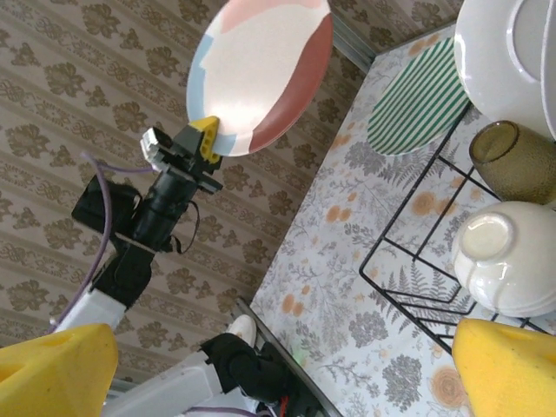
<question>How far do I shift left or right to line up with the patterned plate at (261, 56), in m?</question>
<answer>left 0.02</answer>
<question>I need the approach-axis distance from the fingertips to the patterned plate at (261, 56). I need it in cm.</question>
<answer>42</answer>
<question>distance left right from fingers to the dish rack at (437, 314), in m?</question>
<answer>right 0.19</answer>
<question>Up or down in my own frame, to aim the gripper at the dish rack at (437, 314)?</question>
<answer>down</answer>
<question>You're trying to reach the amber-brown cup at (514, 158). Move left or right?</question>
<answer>right</answer>
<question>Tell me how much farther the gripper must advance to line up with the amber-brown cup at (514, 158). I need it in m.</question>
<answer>0.24</answer>
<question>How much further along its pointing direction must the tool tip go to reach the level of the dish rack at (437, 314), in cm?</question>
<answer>25</answer>
